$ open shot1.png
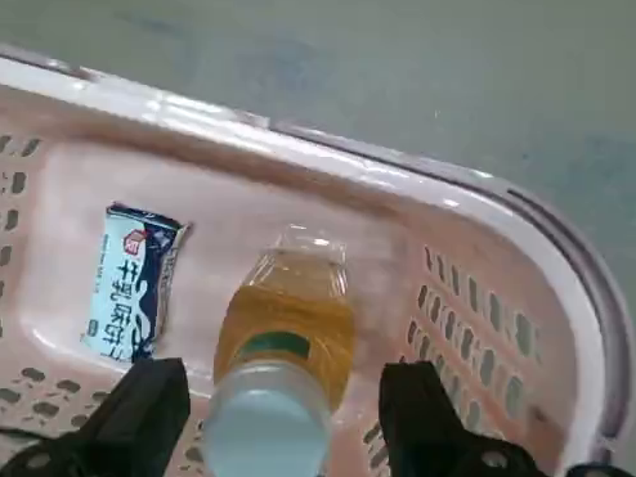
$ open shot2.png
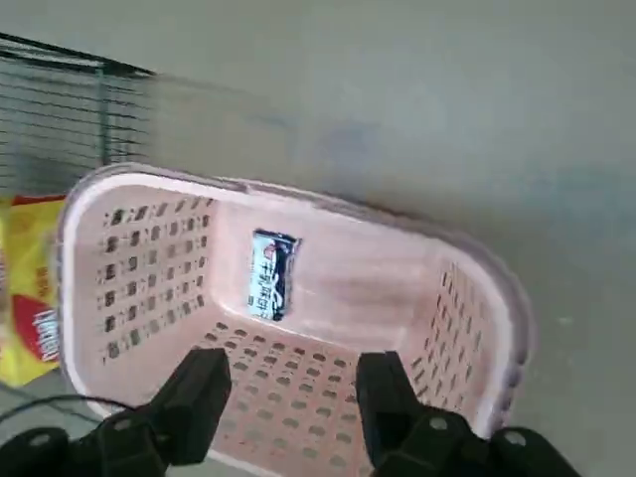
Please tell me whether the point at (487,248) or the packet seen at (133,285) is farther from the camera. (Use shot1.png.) packet seen at (133,285)
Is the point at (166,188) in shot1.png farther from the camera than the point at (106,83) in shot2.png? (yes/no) No
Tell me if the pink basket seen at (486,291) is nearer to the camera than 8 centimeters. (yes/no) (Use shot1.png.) No
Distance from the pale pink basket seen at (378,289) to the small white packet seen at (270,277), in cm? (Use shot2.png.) 11
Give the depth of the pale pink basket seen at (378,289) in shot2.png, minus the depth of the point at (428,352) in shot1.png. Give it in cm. 12
